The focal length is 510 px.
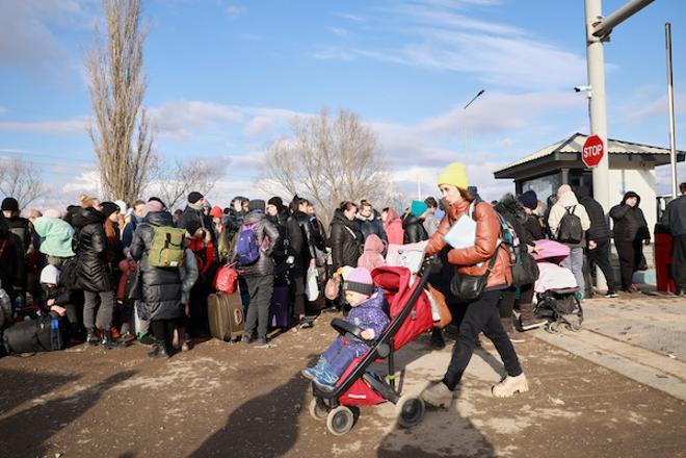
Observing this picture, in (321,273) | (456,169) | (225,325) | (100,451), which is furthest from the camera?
(321,273)

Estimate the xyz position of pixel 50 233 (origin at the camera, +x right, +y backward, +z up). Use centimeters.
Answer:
(-412, -712, -7)

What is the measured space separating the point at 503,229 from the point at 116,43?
19.2 metres

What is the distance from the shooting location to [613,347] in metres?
5.75

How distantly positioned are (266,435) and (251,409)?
0.60 m

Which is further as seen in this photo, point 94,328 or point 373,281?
point 94,328

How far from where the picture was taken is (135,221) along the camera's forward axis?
7.89 meters

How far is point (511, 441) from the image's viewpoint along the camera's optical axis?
138 inches

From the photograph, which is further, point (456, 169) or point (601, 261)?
point (601, 261)

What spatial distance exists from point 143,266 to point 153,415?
228cm

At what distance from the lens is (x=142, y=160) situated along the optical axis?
19.7 meters

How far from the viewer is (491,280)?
4.27 metres

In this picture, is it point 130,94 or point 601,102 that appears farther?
point 130,94

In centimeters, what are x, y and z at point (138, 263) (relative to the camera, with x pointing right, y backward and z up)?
(-254, -630, -43)

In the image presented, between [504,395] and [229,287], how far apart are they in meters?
3.99

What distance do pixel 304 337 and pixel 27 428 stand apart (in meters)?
3.61

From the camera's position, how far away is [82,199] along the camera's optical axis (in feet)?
23.8

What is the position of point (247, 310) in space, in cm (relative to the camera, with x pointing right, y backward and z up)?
(-134, -711, -115)

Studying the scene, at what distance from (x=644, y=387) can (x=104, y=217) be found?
650 cm

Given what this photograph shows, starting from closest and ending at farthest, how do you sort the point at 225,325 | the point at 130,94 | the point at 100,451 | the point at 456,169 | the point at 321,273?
the point at 100,451 < the point at 456,169 < the point at 225,325 < the point at 321,273 < the point at 130,94

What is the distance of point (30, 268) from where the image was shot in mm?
8258

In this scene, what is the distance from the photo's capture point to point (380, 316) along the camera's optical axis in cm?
408

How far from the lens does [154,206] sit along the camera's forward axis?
641cm
